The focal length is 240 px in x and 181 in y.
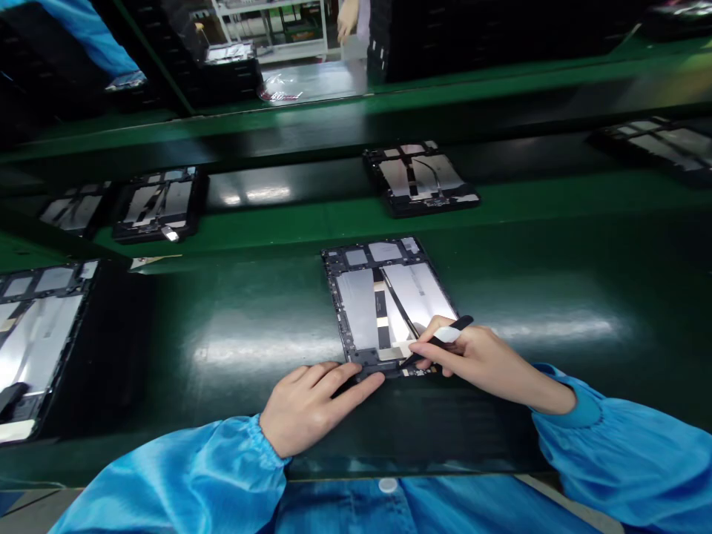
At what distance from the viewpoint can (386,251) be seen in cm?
36.9

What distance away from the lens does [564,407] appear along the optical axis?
219 mm

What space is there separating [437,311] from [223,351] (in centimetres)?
29.8

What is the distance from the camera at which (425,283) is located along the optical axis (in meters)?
0.34

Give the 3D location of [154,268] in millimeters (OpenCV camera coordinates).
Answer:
(-355, 3, 376)

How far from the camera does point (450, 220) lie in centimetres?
44.2

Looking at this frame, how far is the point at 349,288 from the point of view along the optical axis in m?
0.34

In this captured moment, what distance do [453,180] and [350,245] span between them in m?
0.27

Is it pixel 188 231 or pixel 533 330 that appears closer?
pixel 533 330

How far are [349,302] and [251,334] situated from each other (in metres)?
0.15

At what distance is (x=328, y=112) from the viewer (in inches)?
31.01

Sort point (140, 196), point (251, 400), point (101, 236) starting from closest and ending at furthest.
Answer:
1. point (251, 400)
2. point (101, 236)
3. point (140, 196)

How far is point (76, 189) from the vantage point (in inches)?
19.25

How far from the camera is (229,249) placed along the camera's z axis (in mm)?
403

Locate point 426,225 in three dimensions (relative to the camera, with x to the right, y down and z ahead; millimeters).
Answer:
(119, -95, 431)

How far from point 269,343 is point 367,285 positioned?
0.571 ft

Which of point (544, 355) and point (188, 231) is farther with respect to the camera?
point (188, 231)

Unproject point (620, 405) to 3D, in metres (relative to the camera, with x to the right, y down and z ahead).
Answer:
(0.223, 0.158, 0.230)

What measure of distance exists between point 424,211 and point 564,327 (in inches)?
11.44

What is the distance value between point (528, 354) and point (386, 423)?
20.2 centimetres

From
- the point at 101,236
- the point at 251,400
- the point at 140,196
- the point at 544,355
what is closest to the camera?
the point at 251,400

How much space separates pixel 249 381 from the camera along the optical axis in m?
0.29
